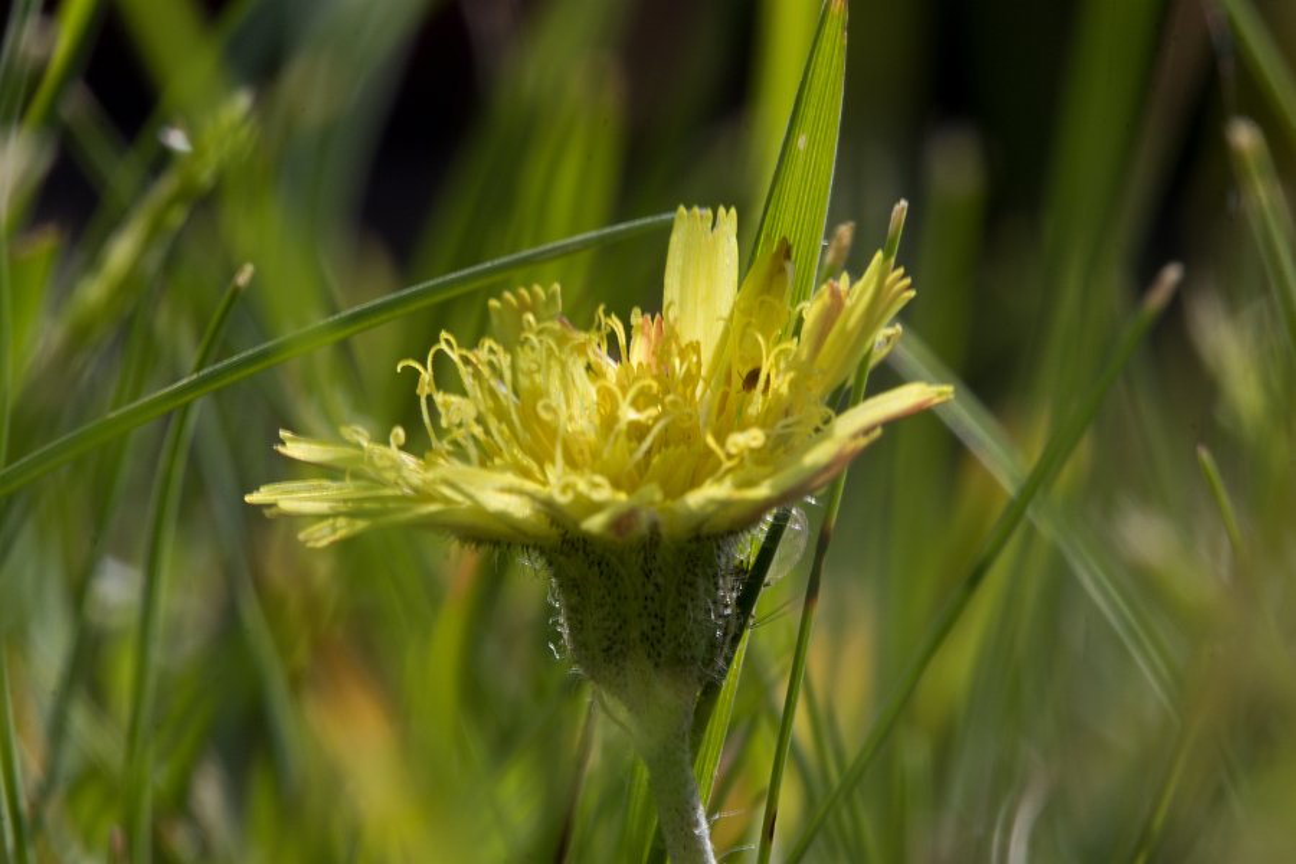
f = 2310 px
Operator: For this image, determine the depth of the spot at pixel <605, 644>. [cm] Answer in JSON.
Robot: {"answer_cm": 8.1}
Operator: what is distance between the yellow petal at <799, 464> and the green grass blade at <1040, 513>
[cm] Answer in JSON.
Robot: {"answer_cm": 3.3}
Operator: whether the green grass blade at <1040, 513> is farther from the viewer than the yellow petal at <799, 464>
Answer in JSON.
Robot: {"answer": true}
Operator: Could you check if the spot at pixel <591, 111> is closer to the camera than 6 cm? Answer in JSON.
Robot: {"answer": false}
